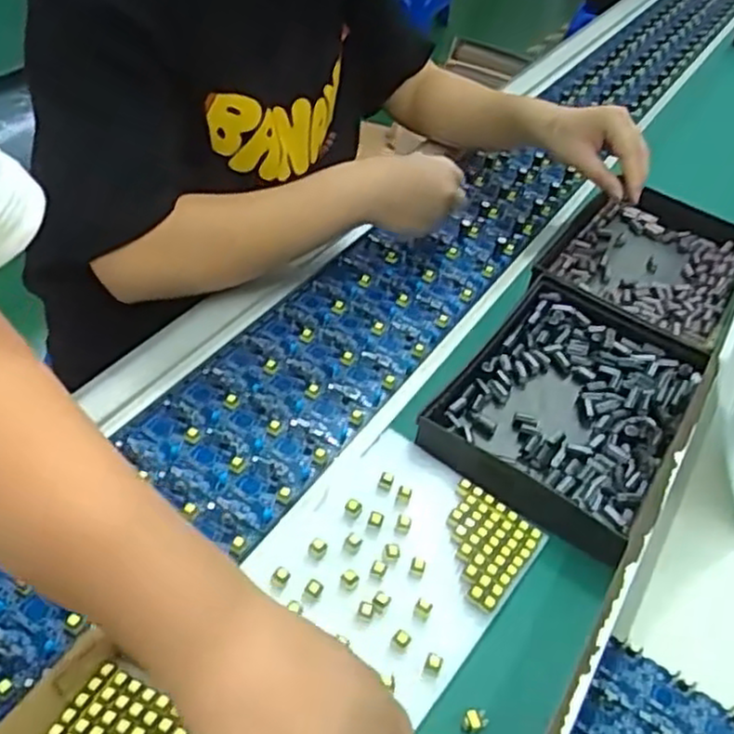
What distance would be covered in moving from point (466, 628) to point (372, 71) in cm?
64.6

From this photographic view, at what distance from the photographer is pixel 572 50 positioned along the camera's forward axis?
1.096m

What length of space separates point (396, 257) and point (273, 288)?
0.136 meters

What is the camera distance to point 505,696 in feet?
1.424

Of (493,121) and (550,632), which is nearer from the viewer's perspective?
(550,632)

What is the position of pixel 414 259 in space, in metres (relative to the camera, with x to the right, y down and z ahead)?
(0.047, -0.105, 0.729)

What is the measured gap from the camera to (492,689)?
43.8 centimetres

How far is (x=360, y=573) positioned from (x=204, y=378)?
0.706 feet

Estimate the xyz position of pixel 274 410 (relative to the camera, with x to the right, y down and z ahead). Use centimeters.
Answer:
(-7.2, 3.4, 58.0)

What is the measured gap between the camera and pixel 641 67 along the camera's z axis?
3.476ft

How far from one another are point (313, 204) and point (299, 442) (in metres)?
0.204

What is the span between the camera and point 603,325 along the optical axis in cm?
64.3

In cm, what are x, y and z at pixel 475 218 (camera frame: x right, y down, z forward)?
(11.2, -15.3, 77.2)

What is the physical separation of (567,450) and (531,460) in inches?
1.21

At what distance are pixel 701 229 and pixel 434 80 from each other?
0.328 meters

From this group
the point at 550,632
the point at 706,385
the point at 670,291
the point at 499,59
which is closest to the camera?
the point at 550,632

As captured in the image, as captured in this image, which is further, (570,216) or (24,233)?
(570,216)

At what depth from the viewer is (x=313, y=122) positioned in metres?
0.782

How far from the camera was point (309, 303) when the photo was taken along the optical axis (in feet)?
2.192

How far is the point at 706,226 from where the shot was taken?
2.526ft

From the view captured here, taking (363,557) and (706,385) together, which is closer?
(363,557)

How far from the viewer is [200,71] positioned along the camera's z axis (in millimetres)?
640

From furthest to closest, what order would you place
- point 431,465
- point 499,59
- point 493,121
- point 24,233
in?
point 499,59 → point 493,121 → point 431,465 → point 24,233
